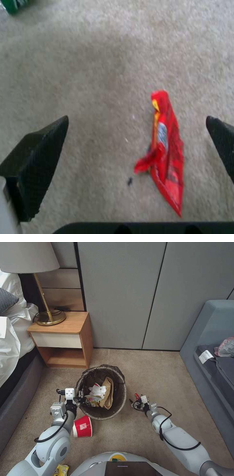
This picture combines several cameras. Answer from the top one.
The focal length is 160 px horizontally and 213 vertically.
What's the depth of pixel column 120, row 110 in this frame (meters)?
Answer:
0.172
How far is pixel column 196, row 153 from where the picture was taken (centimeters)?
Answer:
14.7
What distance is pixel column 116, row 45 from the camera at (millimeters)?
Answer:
215
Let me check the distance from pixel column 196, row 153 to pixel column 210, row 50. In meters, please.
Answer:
0.116
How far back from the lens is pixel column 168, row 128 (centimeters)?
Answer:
13.8
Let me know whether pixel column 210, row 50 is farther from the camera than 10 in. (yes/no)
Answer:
No.
